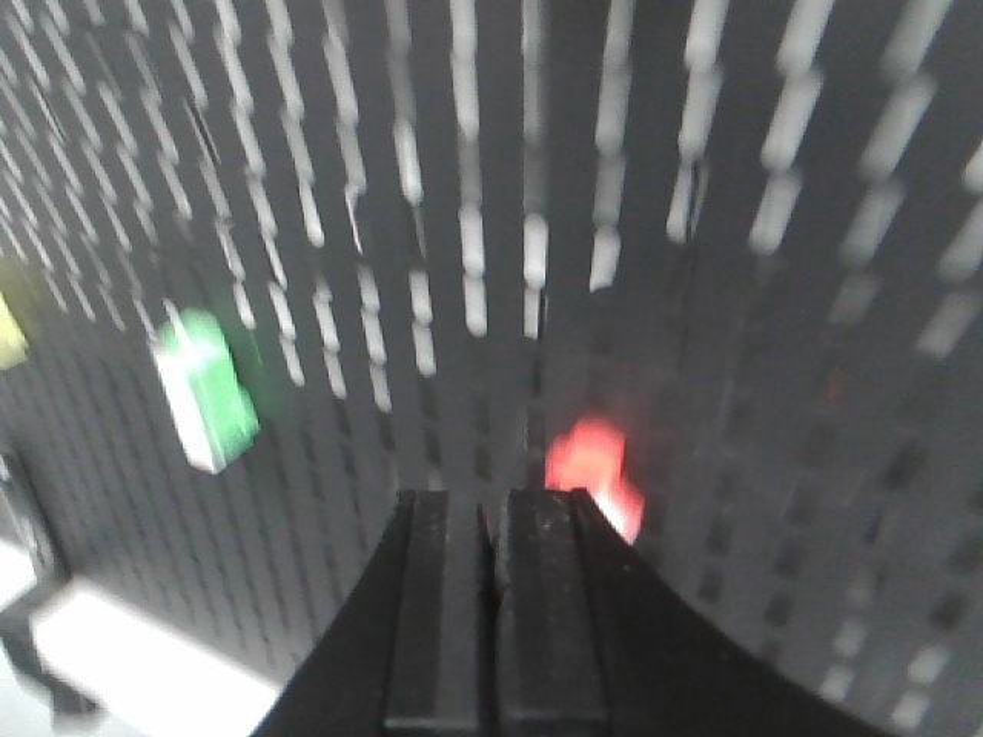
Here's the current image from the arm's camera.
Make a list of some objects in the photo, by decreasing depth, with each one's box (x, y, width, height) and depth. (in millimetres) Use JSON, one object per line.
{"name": "black metal stand", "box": [0, 451, 101, 271], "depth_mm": 383}
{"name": "red object", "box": [547, 418, 98, 126], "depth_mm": 193}

